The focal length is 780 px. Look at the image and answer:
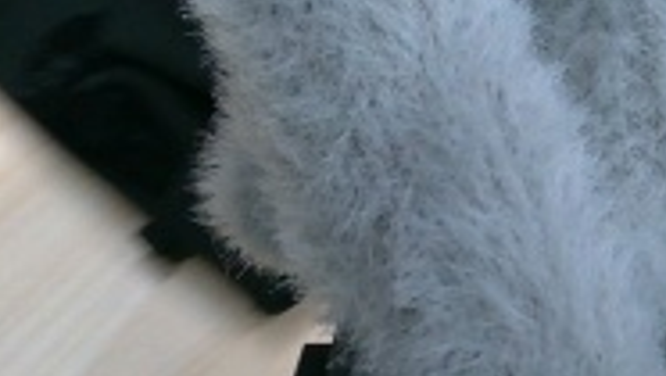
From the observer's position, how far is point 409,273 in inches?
3.04

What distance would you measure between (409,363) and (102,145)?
0.206 m

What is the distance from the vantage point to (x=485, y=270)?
0.244ft

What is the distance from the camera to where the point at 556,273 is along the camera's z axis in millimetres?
74

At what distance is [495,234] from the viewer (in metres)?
0.075

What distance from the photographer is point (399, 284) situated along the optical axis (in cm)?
7.8

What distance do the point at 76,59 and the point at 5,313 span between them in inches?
3.39

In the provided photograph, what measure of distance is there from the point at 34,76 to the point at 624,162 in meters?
0.231

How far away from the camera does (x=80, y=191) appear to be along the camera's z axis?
272 millimetres

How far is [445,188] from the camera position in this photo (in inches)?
3.04

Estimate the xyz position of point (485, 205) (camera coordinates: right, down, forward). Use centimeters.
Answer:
(1.5, 0.2, 7.6)

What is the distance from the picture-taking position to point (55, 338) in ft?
0.812

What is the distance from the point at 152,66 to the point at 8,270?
8.0 centimetres

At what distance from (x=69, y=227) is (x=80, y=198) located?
11mm

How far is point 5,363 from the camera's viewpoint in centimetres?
24.2

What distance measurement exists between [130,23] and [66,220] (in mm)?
72

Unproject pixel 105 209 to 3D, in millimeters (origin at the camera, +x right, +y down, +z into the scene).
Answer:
(-73, 8, 269)

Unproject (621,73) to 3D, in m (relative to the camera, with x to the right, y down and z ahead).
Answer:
(0.033, -0.013, 0.086)
